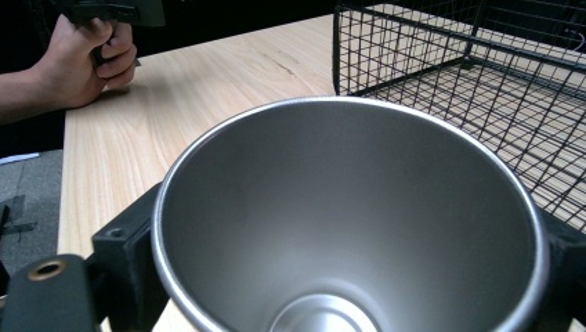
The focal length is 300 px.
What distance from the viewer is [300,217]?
10.3 centimetres

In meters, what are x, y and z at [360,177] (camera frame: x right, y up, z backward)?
(0.022, -0.004, -0.097)

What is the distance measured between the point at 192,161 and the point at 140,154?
23.0 centimetres

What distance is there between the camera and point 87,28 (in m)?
0.272

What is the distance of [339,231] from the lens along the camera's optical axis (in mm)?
106

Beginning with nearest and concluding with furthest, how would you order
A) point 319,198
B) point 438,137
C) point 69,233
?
point 438,137, point 319,198, point 69,233

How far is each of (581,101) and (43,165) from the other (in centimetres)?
181.4

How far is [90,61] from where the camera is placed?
0.315m

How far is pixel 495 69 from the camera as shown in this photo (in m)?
0.357

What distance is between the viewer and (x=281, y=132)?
91 mm

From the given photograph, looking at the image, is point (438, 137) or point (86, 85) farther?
point (86, 85)

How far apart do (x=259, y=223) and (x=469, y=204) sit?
0.198ft

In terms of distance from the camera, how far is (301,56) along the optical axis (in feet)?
1.418

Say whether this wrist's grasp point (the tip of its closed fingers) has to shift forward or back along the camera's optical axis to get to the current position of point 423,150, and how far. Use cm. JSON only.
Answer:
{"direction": "back", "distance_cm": 2.8}

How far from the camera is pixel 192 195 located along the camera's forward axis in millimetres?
76

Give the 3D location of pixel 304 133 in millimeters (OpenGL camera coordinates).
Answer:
(4, 10, -93)

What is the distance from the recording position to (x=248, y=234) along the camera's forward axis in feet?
0.309

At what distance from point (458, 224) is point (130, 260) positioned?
8.0 centimetres

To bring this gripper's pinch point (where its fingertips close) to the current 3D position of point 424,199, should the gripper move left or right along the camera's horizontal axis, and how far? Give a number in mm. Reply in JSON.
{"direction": "right", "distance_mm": 30}

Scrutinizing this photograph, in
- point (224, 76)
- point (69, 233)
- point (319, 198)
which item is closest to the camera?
point (319, 198)

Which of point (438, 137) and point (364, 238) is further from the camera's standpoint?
point (364, 238)

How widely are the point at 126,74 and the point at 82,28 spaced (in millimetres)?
79

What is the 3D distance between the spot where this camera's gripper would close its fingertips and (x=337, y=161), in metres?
0.019

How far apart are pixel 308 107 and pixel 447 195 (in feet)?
0.152

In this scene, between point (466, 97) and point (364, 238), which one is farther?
point (466, 97)

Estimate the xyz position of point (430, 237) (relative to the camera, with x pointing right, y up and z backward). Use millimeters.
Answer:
(41, -21, -88)

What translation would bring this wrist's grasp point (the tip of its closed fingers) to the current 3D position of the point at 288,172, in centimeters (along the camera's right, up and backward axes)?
(-1.0, 0.4, 1.6)
